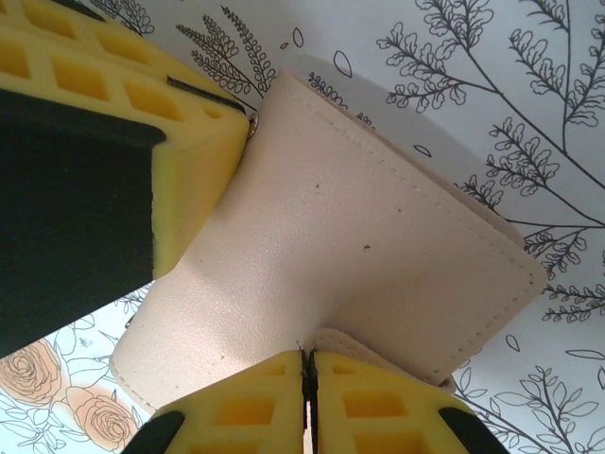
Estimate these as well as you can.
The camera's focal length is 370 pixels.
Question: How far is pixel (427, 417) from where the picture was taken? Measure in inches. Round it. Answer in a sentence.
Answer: Pixel (427, 417) sits 2in from the camera.

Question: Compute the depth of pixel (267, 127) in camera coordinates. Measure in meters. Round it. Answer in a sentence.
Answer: The estimated depth of pixel (267, 127) from the camera is 0.09m.

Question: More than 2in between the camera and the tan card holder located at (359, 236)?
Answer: Yes

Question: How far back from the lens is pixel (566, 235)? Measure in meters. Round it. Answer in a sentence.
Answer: The range from the camera to pixel (566, 235) is 0.09m.

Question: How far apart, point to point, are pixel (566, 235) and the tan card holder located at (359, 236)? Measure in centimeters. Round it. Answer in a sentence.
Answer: From pixel (566, 235) to the tan card holder located at (359, 236) it is 5cm.

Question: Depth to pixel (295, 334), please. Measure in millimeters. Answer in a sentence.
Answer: The z-distance from the camera to pixel (295, 334) is 95mm.

